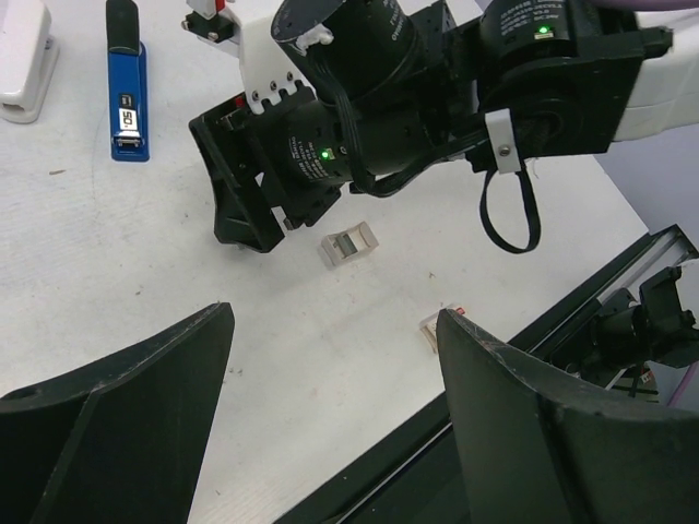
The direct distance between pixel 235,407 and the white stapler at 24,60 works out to 34.0 centimeters.
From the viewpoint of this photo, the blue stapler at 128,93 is 38.0 centimeters away.
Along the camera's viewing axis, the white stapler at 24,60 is 35.7 centimeters out.
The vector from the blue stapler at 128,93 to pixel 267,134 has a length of 19.6 centimeters.
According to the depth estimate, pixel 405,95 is 21.1 centimeters from the camera.
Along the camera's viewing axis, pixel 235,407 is 35.1 centimeters out.
